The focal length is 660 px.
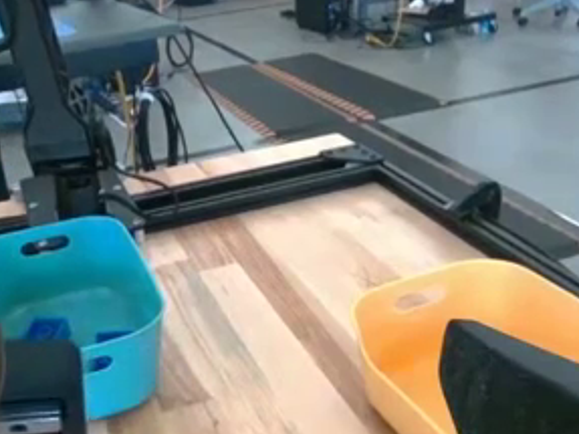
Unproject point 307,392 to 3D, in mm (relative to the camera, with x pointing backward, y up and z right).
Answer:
(-514, -136, 12)

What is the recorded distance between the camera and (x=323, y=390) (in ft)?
1.696

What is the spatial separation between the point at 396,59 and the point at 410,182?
3.849 metres

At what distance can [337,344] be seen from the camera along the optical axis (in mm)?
569

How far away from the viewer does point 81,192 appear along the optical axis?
0.700m

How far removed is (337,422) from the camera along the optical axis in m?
0.486

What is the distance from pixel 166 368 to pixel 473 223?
36.7 centimetres

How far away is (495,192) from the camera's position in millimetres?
751

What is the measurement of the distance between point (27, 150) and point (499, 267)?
1.470 ft

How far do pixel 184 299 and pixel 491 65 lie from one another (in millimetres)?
3945

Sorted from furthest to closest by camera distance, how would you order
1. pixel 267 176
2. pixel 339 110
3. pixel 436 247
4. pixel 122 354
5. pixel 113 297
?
1. pixel 339 110
2. pixel 267 176
3. pixel 436 247
4. pixel 113 297
5. pixel 122 354

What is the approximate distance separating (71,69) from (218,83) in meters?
3.190

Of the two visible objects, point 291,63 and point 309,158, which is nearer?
point 309,158

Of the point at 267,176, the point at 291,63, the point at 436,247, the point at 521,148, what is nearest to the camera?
the point at 436,247

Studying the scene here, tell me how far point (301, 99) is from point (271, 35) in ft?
5.228

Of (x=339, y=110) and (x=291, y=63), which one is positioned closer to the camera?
(x=339, y=110)

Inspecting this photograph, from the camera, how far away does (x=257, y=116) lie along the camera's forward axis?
142.92 inches

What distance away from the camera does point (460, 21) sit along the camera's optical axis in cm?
489.5

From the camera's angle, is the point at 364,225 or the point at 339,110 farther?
the point at 339,110

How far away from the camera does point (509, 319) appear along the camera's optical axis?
20.94 inches

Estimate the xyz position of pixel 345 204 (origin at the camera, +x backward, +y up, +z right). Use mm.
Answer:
(-808, 14, 63)

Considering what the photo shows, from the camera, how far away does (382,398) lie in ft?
1.539

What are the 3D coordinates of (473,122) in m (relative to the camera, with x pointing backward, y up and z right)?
(-3.477, 0.465, 0.882)
